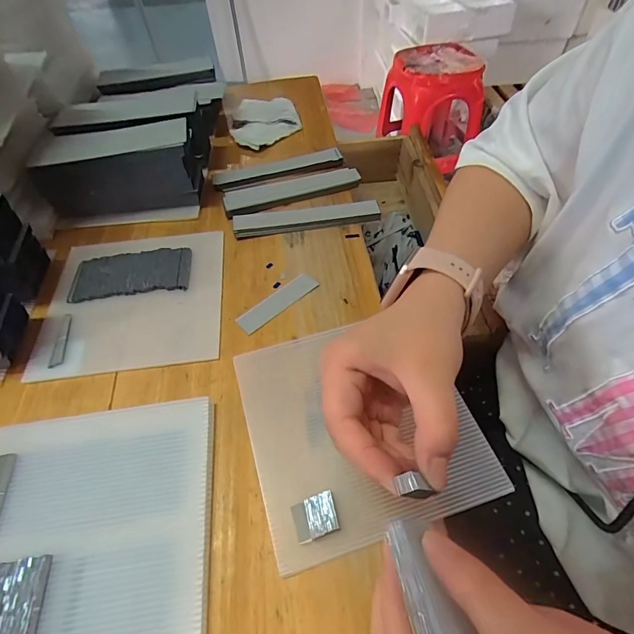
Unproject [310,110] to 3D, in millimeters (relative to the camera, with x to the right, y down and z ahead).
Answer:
(-10, -311, 582)

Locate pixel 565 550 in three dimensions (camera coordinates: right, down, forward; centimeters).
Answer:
(21.7, 20.5, 33.9)

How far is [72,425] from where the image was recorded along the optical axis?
0.28m

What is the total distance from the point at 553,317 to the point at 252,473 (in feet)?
0.77

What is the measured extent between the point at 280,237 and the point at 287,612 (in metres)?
0.31

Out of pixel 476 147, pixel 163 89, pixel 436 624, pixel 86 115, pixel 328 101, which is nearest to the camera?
pixel 436 624

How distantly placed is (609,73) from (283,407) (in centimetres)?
28.7

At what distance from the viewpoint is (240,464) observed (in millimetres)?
270

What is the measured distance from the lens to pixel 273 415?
28.4cm

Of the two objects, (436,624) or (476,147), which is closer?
(436,624)

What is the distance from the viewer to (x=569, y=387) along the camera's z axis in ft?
0.87

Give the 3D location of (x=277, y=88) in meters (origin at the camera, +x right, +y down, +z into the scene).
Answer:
(-0.064, -0.366, 0.621)

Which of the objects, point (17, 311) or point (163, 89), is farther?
point (163, 89)

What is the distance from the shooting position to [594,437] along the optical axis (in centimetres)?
25.2

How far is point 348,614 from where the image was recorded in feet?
0.71

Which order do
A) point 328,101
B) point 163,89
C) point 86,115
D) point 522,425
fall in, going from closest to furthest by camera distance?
point 522,425
point 86,115
point 163,89
point 328,101

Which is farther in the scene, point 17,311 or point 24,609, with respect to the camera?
point 17,311

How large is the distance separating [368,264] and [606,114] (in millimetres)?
207

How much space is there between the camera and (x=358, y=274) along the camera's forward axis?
37.3 centimetres

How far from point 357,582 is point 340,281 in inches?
9.30

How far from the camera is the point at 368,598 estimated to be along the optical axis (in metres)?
0.22

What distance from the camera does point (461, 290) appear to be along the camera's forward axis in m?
0.23

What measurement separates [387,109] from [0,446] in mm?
2076
